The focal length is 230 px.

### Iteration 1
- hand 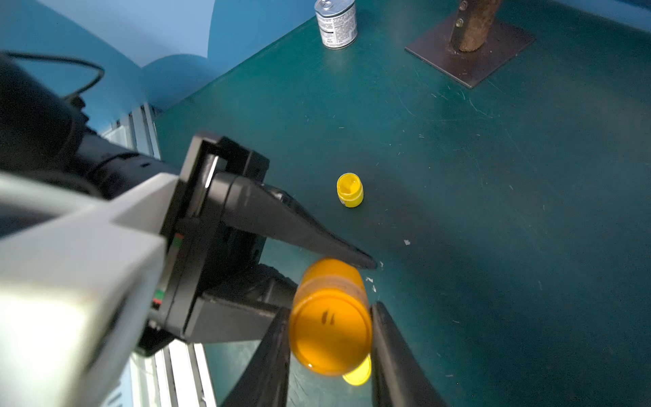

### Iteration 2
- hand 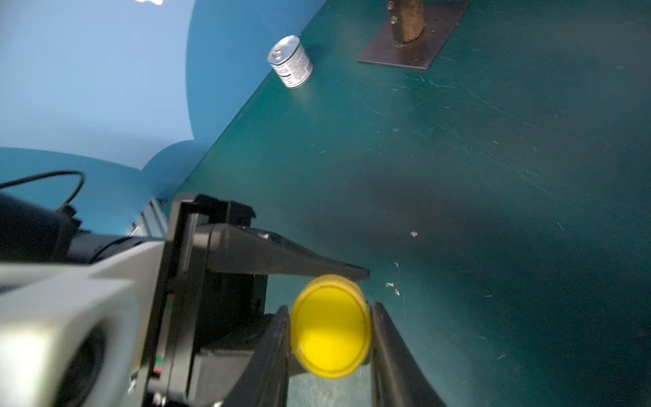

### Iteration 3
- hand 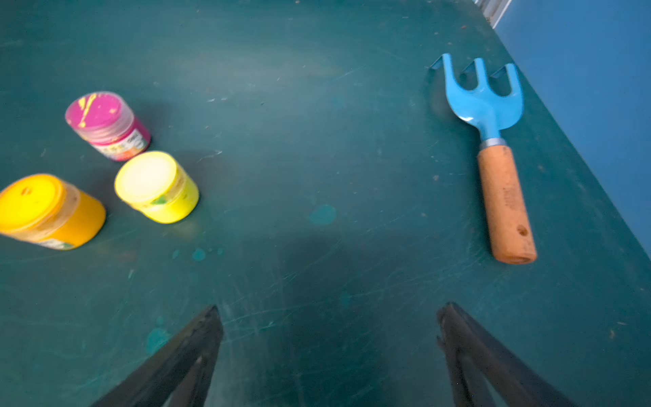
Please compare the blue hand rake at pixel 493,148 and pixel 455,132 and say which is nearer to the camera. the blue hand rake at pixel 493,148
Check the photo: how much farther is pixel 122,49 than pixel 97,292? about 10.9 centimetres
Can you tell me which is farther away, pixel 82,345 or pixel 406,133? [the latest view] pixel 406,133
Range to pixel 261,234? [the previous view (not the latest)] about 12.1 centimetres
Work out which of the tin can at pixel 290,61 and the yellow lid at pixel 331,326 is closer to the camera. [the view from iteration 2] the yellow lid
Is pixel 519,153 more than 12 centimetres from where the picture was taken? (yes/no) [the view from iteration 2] yes
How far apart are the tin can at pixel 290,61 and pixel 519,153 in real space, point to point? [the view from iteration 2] about 40.4 centimetres
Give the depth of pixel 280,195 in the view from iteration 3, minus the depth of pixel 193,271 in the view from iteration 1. 7.5 centimetres
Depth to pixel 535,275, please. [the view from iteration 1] about 23.2 centimetres
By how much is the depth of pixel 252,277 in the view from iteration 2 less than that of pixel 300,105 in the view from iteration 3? 8.8 centimetres
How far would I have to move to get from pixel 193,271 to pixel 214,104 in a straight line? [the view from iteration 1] about 44.7 centimetres
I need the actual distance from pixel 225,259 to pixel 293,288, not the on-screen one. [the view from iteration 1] about 3.7 centimetres
